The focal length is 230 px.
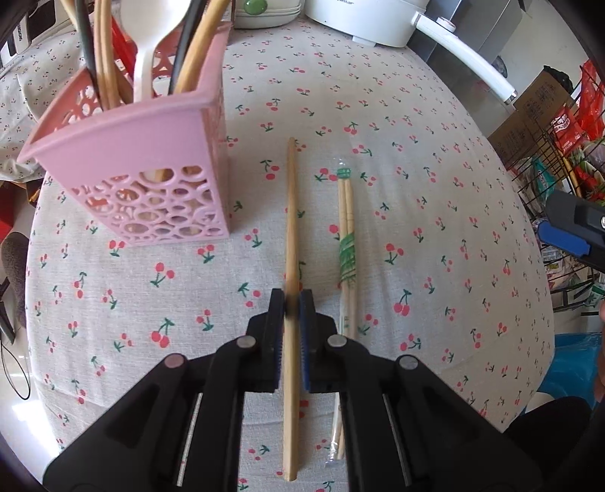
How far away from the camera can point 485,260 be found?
0.163 m

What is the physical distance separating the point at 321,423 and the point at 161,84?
1.057ft

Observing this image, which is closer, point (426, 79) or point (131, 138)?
point (131, 138)

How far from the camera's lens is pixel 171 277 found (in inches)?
4.85

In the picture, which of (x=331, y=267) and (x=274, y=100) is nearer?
(x=331, y=267)

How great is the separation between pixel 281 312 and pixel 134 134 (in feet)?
0.294

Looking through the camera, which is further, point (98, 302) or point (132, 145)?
point (98, 302)

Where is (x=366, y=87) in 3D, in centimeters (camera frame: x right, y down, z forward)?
(8.8, -18.0, 22.6)

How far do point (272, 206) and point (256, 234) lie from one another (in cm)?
2.3

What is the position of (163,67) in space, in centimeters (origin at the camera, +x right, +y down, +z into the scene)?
(-6.8, -9.0, 8.4)

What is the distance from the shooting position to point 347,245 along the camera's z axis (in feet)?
0.467

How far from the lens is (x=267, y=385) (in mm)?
60

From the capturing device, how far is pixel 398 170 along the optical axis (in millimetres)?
180

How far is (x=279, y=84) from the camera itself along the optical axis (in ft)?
0.653

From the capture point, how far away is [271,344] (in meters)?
0.073

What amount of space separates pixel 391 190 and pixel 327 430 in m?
0.176

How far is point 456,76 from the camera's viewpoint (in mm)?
533
